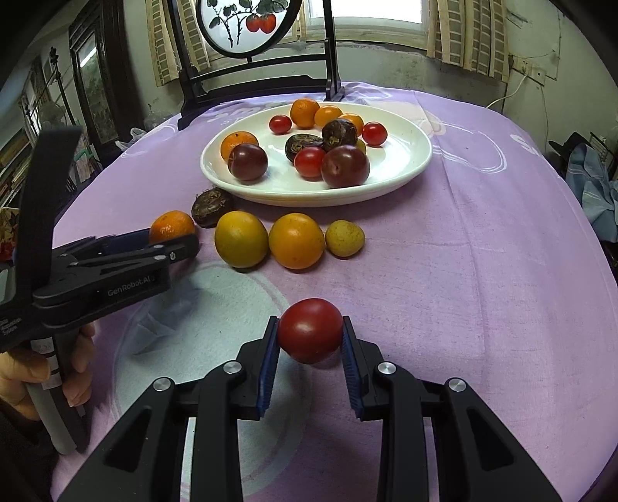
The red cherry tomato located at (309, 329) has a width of 0.031 m.
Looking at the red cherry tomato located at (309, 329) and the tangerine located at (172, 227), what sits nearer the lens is the red cherry tomato.
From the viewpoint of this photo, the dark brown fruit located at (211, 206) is 0.192 m away.
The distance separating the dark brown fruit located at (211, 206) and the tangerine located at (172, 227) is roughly 0.043 m.
